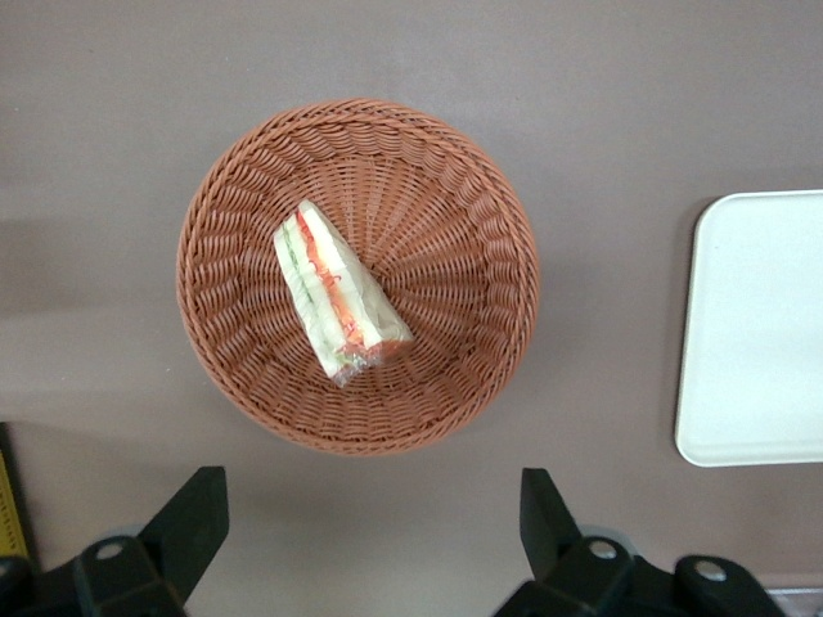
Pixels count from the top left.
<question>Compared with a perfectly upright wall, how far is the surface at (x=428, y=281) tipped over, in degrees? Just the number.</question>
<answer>86</answer>
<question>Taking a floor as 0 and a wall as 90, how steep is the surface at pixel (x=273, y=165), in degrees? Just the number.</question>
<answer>63</answer>
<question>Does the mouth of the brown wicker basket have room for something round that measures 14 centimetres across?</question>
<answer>yes</answer>
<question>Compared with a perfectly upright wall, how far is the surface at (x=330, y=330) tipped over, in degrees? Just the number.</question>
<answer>44</answer>
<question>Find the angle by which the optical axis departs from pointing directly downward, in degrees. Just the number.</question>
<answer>14</answer>
